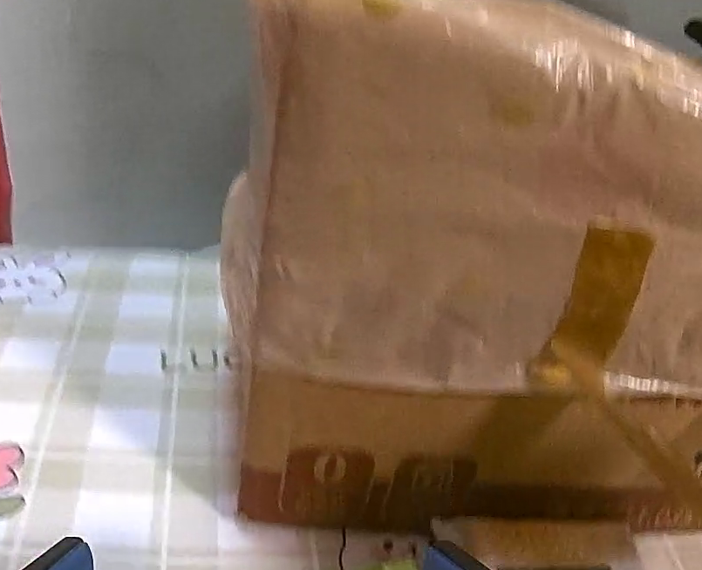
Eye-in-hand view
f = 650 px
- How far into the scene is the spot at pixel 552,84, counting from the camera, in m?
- Approximately 0.181 meters
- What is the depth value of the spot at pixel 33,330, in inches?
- Approximately 14.5 inches
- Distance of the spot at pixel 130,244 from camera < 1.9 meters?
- Yep
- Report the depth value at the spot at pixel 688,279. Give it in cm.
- Approximately 22.1 centimeters
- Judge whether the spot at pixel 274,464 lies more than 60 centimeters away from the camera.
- Nope
